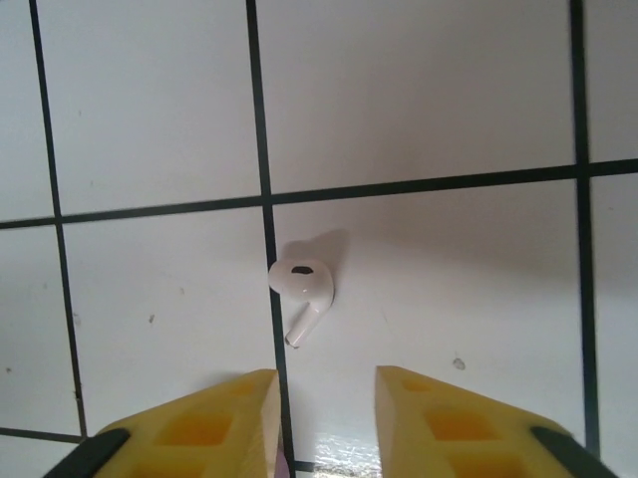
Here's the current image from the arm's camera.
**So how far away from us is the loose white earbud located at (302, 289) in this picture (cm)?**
Estimated at 13.2 centimeters.

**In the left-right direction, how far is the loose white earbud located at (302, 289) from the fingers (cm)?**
Estimate: 0.8 centimeters to the left.

